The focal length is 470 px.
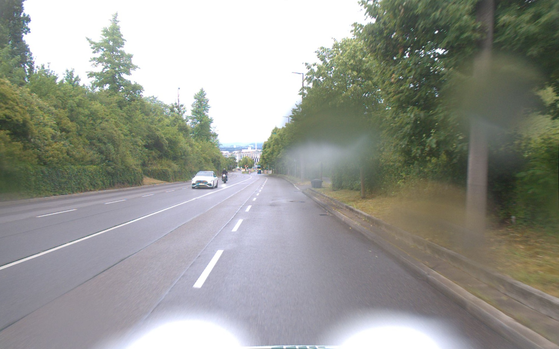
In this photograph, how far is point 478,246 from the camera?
7227mm

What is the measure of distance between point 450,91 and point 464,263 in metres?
3.14

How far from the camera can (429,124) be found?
899 centimetres

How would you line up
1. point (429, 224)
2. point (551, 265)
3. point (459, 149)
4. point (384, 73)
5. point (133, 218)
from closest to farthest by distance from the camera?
point (551, 265) < point (459, 149) < point (384, 73) < point (429, 224) < point (133, 218)

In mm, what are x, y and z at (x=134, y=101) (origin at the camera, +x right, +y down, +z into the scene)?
(-14500, -6485, 45650)

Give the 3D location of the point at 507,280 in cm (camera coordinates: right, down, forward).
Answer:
(264, 123, 554)

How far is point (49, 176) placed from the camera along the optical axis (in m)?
23.8

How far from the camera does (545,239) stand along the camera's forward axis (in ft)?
23.2

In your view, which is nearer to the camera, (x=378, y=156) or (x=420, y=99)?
(x=420, y=99)

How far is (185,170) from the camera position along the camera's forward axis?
6158 cm

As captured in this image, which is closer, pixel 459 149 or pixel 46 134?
pixel 459 149

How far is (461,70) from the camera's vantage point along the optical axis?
7.96 m

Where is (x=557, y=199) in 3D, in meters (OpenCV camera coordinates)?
(4.54, 0.45, 7.79)

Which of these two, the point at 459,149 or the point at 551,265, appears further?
the point at 459,149

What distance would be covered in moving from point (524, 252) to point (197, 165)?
235 ft

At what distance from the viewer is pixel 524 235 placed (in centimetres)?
765

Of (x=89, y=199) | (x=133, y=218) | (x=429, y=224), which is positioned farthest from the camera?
(x=89, y=199)

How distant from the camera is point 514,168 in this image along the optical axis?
9.39 meters

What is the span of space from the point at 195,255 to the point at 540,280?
570 cm

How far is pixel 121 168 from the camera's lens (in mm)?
34080

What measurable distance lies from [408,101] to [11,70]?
2734cm

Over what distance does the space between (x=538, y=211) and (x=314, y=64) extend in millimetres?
11730

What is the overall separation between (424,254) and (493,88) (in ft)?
9.36
